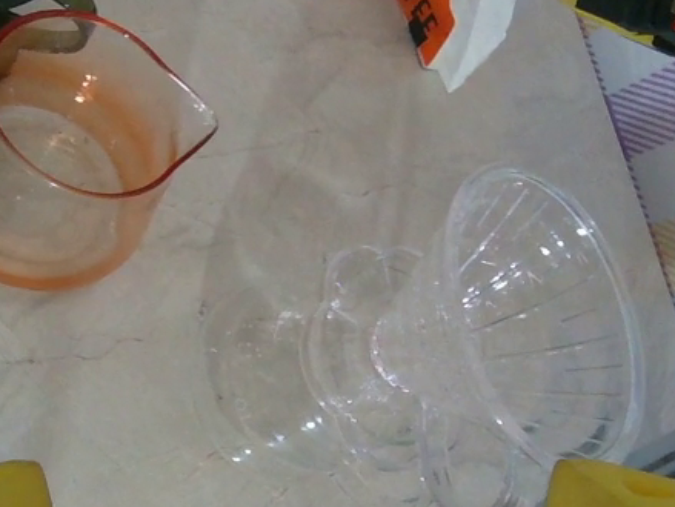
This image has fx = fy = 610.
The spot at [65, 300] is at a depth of 267 mm.
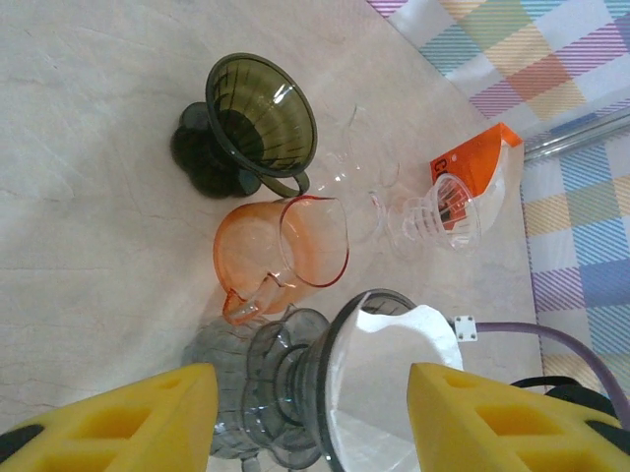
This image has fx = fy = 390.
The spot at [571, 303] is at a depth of 780 mm.
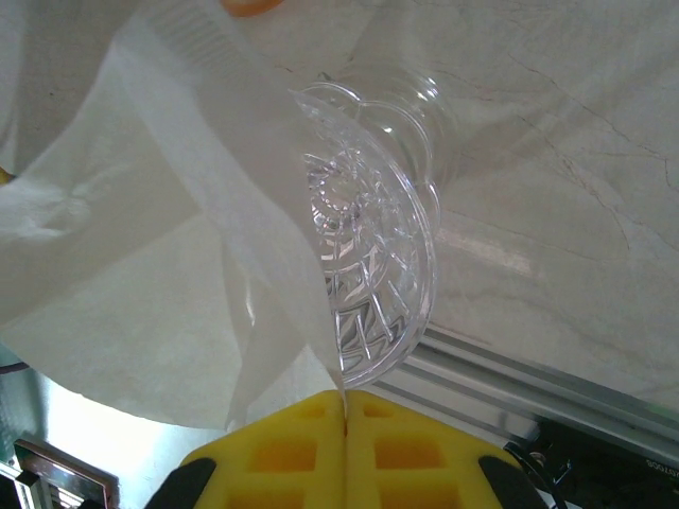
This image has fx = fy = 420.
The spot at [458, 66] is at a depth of 241 mm.
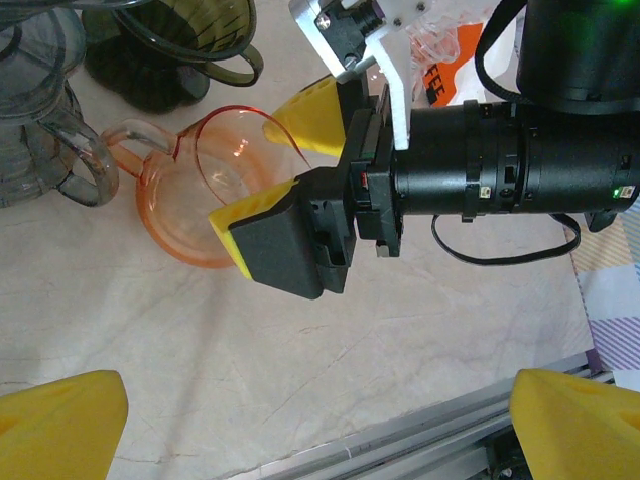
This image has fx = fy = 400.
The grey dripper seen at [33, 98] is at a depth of 167 mm.
